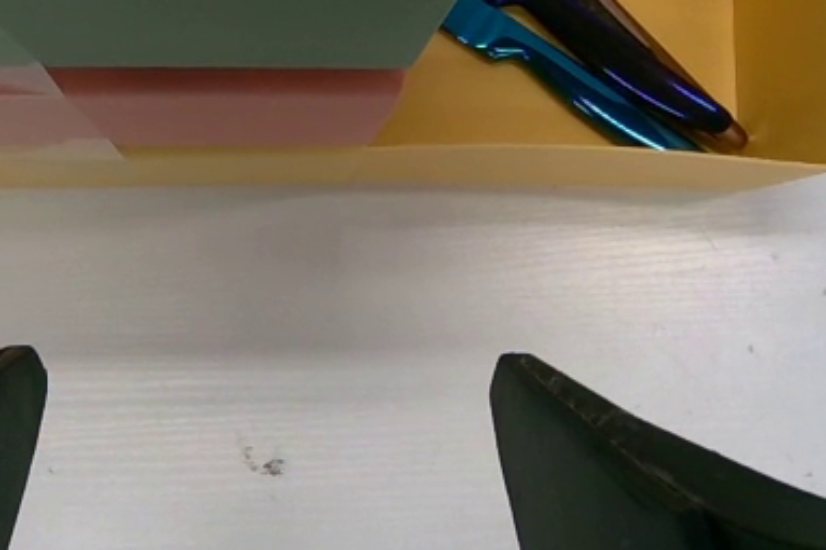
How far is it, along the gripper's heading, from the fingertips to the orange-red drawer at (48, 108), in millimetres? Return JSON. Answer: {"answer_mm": 74}
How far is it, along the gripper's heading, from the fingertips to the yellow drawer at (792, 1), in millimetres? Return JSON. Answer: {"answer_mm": 189}
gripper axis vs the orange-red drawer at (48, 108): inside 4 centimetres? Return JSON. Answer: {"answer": false}
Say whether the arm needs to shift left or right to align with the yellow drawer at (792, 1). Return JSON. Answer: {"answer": "right"}
